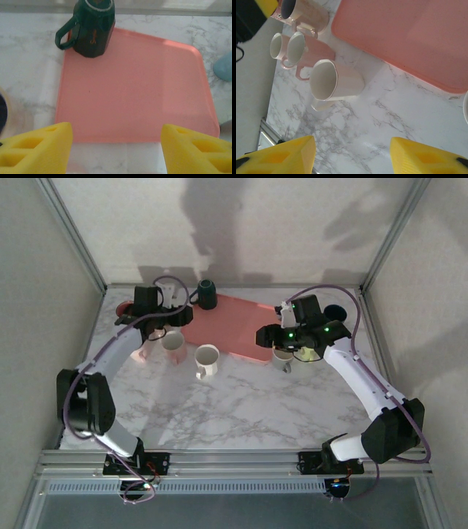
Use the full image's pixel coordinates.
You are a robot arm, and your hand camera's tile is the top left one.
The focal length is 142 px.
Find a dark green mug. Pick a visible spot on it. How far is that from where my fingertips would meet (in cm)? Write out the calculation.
Where the fingertips would meet: pixel (116, 130), depth ≈ 9.5 cm
Dark green mug: pixel (92, 29), depth ≈ 24.5 cm
Forward = object depth − fingertip depth = 24.5 − 9.5 = 15.0 cm
Right of the fingertips ≈ -4.1 cm
Down from the fingertips ≈ -12.8 cm
Distance = √(forward² + right² + down²) = √(15.0² + (-4.1)² + (-12.8)²) = 20.1 cm
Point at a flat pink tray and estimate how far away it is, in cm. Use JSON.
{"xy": [134, 94], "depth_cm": 32.0}
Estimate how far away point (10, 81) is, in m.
0.255
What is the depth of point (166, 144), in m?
0.087
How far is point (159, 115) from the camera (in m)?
0.321
